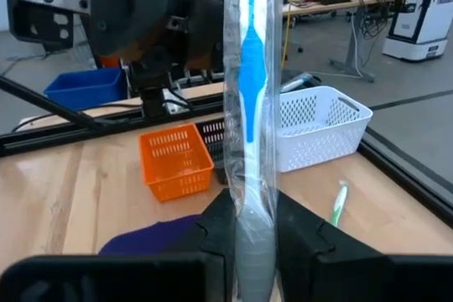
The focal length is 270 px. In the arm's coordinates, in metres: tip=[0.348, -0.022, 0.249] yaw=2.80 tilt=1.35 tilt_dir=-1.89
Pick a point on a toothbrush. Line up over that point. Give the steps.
Toothbrush: at (255, 230)
Going straight down, the gripper lands at: (248, 198)
Offset right in the picture: about 0.001 m
Offset up in the picture: about -0.022 m
Picture right, in the arm's axes = (cos(yaw), sin(yaw)) = (cos(2.80), sin(2.80)) = (-0.942, 0.335)
Picture up, in the arm's axes = (-sin(yaw), cos(yaw)) = (-0.335, -0.942)
Move = offset right * picture right + offset up * picture up = 0.001 * (-0.942, 0.335) + (-0.022) * (-0.335, -0.942) = (0.006, 0.021) m
New position = tip + move = (0.348, -0.022) + (0.006, 0.021) = (0.354, -0.001) m
Length of the move = sqrt(0.006^2 + 0.021^2) = 0.022 m
Already lined up (within 0.02 m)? 0.022 >= 0.02, so no
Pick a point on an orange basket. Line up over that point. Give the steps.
Orange basket: at (176, 163)
Going straight down, the gripper lands at: (248, 198)
Offset right in the picture: about -0.126 m
Offset up in the picture: about 0.354 m
Picture right, in the arm's axes = (cos(yaw), sin(yaw)) = (cos(2.80), sin(2.80)) = (-0.942, 0.335)
Picture up, in the arm's axes = (-sin(yaw), cos(yaw)) = (-0.335, -0.942)
Move = offset right * picture right + offset up * picture up = -0.126 * (-0.942, 0.335) + 0.354 * (-0.335, -0.942) = (0.000, -0.376) m
New position = tip + move = (0.348, -0.022) + (0.000, -0.376) = (0.348, -0.398) m
Length of the move = sqrt(0.000^2 + (-0.376)^2) = 0.376 m
Already lined up (within 0.02 m)? 0.376 >= 0.02, so no
